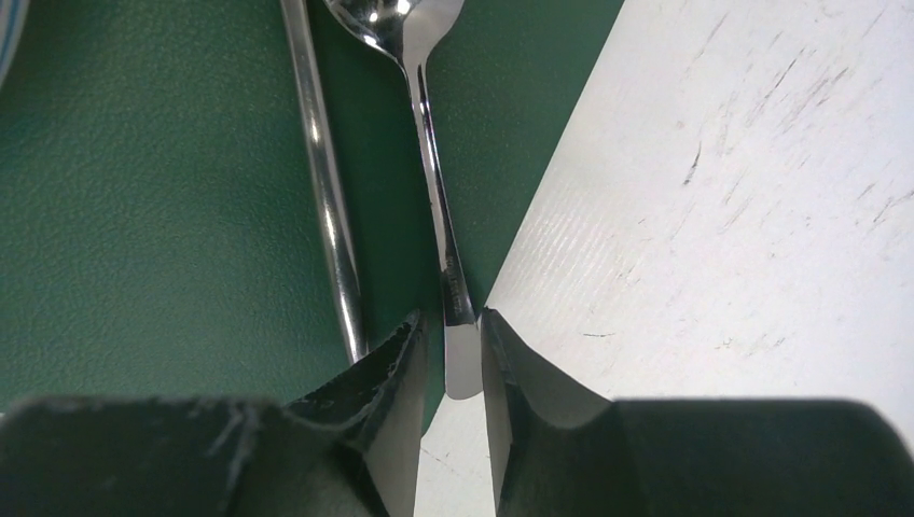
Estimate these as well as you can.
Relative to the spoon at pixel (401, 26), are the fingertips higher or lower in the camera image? lower
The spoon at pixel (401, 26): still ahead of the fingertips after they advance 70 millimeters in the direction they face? no
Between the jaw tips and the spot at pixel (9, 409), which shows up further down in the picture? the spot at pixel (9, 409)
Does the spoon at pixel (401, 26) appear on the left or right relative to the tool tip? left
